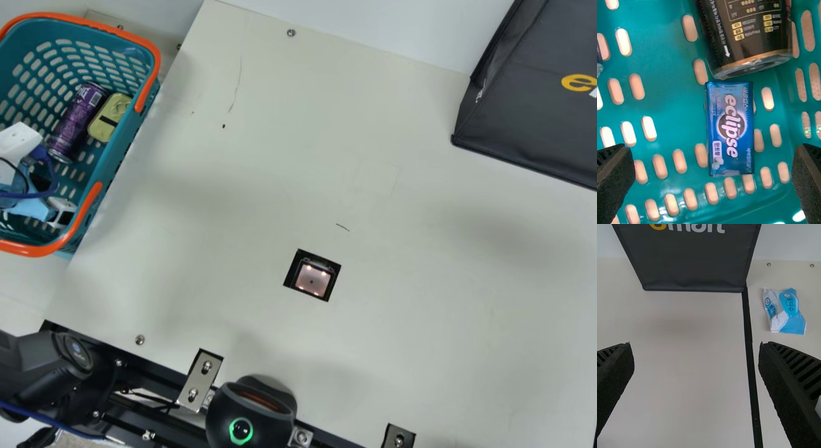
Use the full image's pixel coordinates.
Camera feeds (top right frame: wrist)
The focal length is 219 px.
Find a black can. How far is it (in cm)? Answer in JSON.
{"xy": [748, 30], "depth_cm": 13.1}
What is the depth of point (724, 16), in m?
0.131
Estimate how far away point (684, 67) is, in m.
0.190
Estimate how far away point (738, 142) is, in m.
0.178
